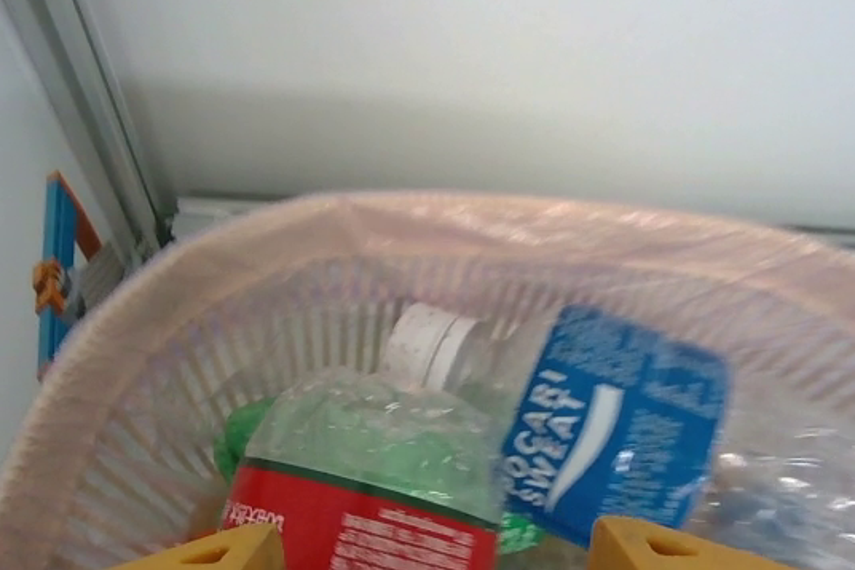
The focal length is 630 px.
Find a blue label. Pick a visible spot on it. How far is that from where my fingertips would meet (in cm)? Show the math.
Where the fingertips would meet: at (436, 552), depth ≈ 9.3 cm
Blue label: at (613, 433), depth ≈ 15.2 cm
Forward = object depth − fingertip depth = 15.2 − 9.3 = 5.9 cm
Right of the fingertips ≈ 4.4 cm
Down from the fingertips ≈ -0.7 cm
Distance = √(forward² + right² + down²) = √(5.9² + 4.4² + (-0.7)²) = 7.4 cm
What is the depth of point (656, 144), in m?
0.537
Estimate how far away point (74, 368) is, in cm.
13.7
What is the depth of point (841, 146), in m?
0.544
